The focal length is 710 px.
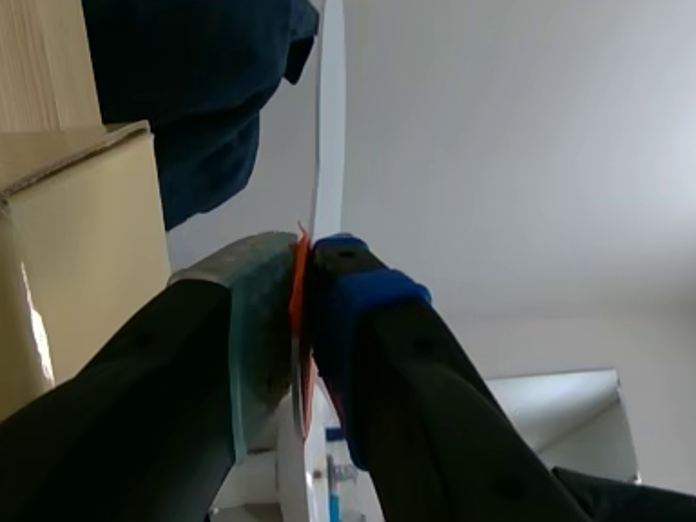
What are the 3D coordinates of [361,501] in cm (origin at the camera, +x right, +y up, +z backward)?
(4.8, -82.9, -247.0)

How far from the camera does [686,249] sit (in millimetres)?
2119

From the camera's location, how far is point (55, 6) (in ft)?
1.348

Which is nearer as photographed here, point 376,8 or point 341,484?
point 376,8

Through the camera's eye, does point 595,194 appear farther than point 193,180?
Yes

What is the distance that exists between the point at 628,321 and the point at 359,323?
271.7 centimetres

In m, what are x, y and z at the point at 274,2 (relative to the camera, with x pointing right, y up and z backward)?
(-0.056, 0.198, -0.539)

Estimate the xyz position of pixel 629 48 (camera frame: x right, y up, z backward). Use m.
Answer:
(0.536, 0.405, -1.316)

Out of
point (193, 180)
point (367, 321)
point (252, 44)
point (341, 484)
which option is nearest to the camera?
point (367, 321)

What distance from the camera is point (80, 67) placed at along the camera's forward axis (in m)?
0.446

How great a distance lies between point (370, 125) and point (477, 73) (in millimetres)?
267

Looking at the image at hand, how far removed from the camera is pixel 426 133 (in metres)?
1.569

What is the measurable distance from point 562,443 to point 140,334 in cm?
321.9

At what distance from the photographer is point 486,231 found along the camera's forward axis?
1.990 metres

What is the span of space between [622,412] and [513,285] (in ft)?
2.158

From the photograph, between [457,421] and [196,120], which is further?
[196,120]

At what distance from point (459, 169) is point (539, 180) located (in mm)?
214

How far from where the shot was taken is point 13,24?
1.193ft

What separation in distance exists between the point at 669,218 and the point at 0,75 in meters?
1.907

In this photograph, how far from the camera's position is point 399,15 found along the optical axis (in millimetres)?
1246

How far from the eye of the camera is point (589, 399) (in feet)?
8.935

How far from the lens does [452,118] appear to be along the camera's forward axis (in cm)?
152.0

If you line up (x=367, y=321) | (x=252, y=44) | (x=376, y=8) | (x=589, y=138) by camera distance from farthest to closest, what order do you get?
(x=589, y=138)
(x=376, y=8)
(x=252, y=44)
(x=367, y=321)
